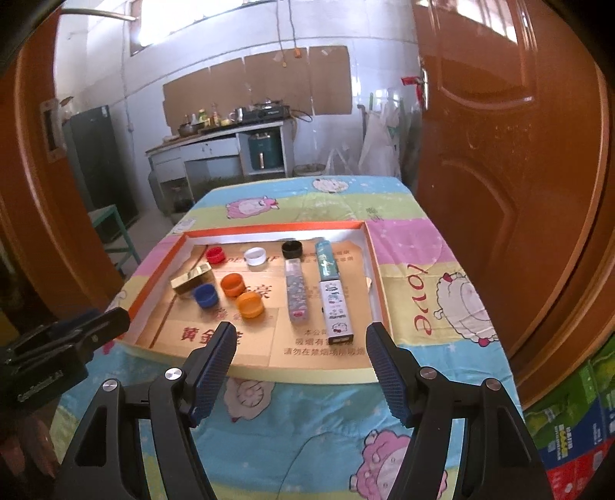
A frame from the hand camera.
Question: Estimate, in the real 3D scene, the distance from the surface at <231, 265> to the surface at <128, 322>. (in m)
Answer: Approximately 0.202 m.

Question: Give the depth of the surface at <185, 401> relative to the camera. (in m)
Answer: 0.065 m.

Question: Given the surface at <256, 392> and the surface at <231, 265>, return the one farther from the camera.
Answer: The surface at <231, 265>, it's more distant.

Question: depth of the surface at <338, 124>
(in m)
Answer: Around 1.752 m.

